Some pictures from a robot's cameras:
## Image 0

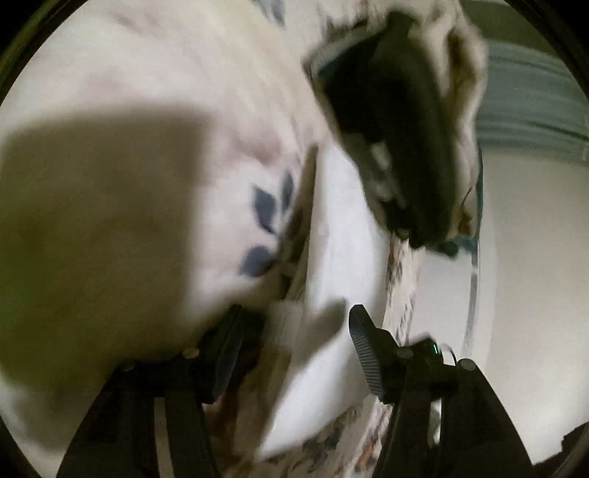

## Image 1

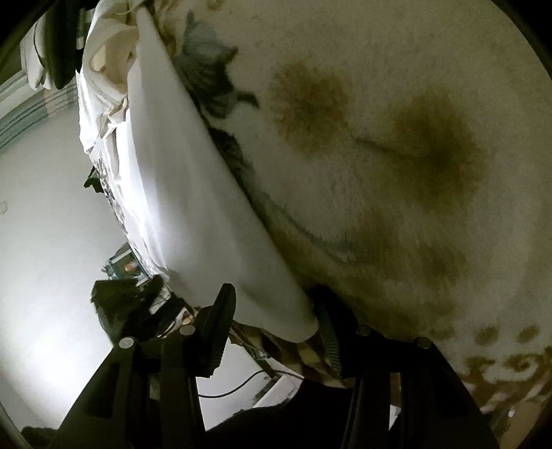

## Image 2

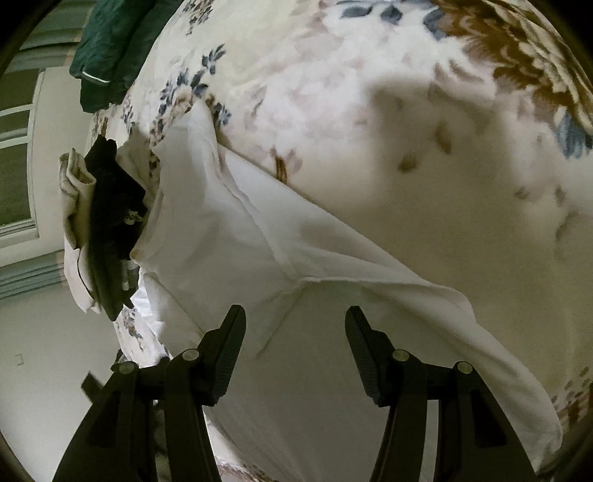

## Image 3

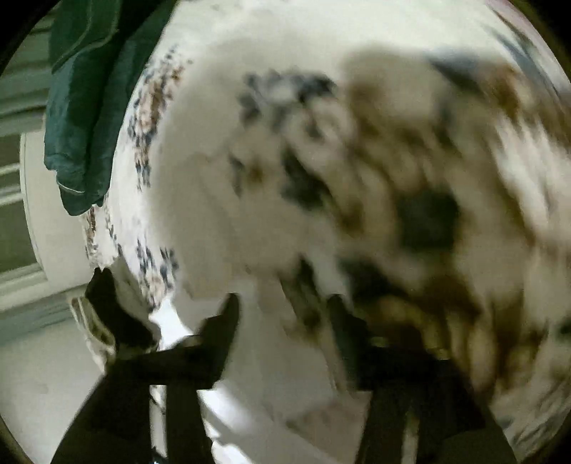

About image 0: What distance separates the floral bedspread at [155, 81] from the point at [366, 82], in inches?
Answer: 5.6 inches.
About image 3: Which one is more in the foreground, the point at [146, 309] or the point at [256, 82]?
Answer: The point at [256, 82].
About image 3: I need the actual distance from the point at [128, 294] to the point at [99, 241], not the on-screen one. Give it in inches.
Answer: 20.4 inches.
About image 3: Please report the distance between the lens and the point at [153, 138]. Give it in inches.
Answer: 12.8 inches.
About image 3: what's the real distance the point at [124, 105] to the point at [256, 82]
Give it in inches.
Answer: 20.5 inches.
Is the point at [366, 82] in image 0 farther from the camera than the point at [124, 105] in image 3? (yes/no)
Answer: No.
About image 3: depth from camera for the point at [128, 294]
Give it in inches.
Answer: 17.0 inches.
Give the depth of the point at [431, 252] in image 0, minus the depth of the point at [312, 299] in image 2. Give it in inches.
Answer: 33.4 inches.
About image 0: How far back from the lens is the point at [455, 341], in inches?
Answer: 33.1 inches.
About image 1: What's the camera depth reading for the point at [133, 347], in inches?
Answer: 2.4 inches.
